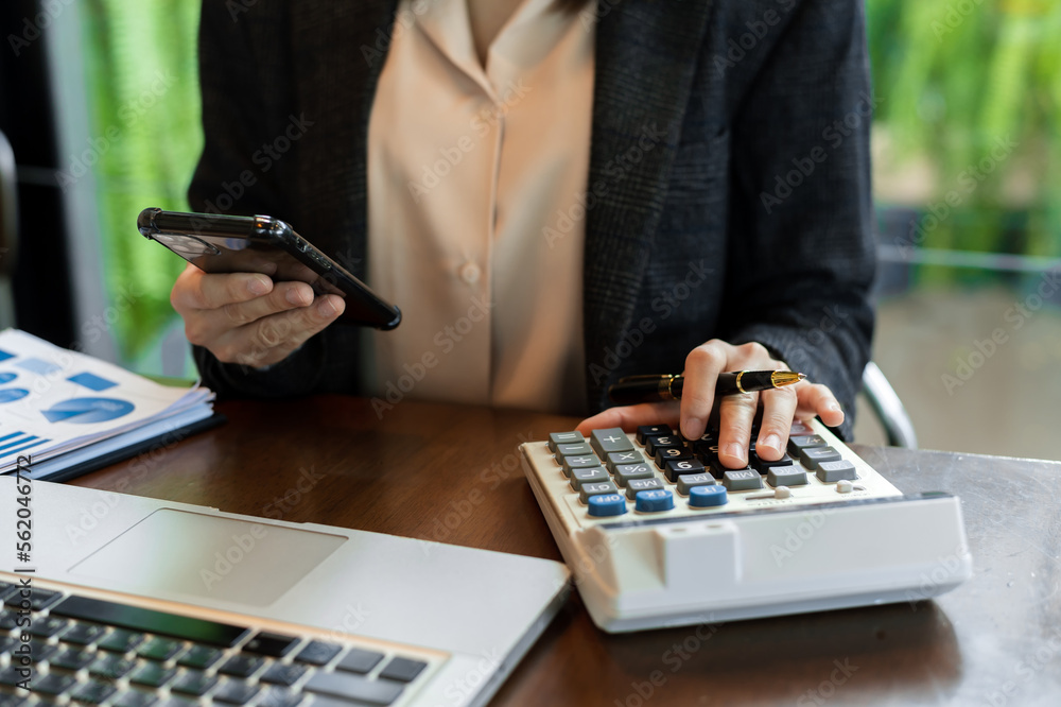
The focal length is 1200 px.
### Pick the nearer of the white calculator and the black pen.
Of the white calculator and the black pen, the one in front from the camera's view is the white calculator.

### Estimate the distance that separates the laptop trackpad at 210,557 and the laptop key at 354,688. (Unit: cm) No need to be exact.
A string stretched from the laptop trackpad at 210,557 to the laptop key at 354,688 would measure 13 cm.

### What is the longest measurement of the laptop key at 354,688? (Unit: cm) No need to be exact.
The longest side of the laptop key at 354,688 is approximately 3 cm.

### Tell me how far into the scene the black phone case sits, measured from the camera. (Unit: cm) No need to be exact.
From the lens, the black phone case is about 62 cm away.

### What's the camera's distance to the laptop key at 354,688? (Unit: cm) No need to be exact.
The range from the camera to the laptop key at 354,688 is 44 cm.

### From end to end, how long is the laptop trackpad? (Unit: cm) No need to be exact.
In the real world, the longest dimension of the laptop trackpad is about 12 cm.

